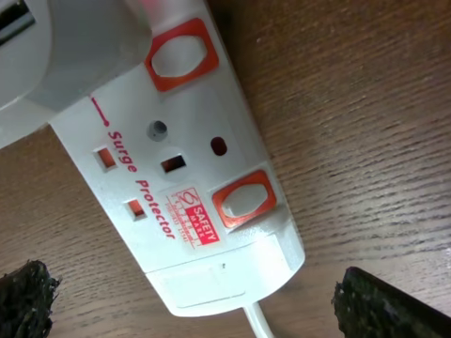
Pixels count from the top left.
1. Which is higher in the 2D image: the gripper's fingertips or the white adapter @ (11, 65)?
the white adapter @ (11, 65)
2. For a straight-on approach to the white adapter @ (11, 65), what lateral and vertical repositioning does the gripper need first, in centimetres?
left: 4.0 cm; up: 6.4 cm
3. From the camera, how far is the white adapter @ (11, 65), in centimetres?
approx. 6.5 cm
